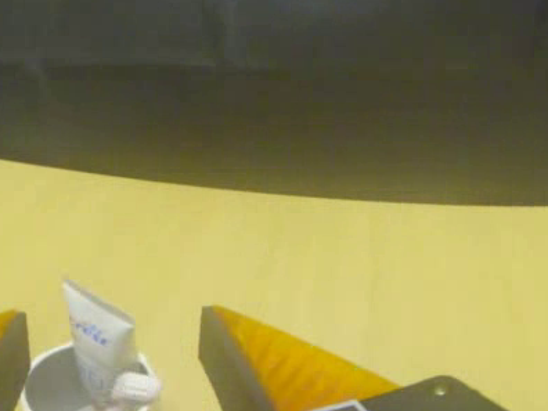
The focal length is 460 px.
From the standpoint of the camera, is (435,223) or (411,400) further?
(435,223)

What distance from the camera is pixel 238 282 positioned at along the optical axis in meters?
0.425

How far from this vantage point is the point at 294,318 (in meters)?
0.385

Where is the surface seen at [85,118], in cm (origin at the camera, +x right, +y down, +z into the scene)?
(-26.9, -14.1, 58.7)

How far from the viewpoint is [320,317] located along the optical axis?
1.268ft

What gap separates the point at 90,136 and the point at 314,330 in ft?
1.470

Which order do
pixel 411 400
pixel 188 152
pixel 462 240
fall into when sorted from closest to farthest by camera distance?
pixel 411 400 < pixel 462 240 < pixel 188 152

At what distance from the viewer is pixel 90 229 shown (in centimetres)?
48.6

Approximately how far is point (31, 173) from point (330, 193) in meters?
0.430

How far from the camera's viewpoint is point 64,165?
646 millimetres

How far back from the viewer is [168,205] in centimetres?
54.1

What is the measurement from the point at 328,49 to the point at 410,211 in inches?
9.10

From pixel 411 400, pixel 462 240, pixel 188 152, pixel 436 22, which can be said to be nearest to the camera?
pixel 411 400

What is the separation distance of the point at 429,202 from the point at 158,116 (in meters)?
0.373

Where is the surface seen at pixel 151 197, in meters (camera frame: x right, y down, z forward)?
(-0.155, -0.011, 0.555)

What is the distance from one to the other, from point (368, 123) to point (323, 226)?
5.42 inches

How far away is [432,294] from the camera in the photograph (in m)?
0.406

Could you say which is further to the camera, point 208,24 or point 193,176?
point 193,176

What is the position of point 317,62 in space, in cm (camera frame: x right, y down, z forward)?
(5.5, -17.2, 47.1)

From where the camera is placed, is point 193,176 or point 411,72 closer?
point 411,72

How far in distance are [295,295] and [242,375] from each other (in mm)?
300

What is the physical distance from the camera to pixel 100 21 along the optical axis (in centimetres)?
49.9

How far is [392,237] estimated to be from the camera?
1.587 ft
